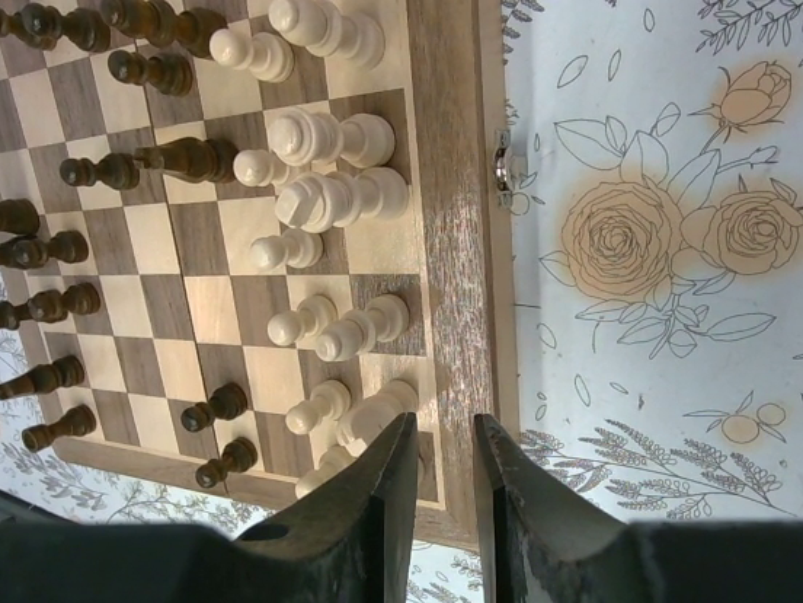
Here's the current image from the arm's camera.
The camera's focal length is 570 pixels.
Placing a thin print of this photo face down on a lightbox and looking down through the paper, which side would the pale pawn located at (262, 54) appear on: left or right?
Answer:
right
Which way should the wrist camera pan, left or right, to bring the pale pawn to the middle of the image?
Answer:
left
Mirror this picture across its vertical midline: is the board located at (178, 326) now left or right of centre?
Answer:
right
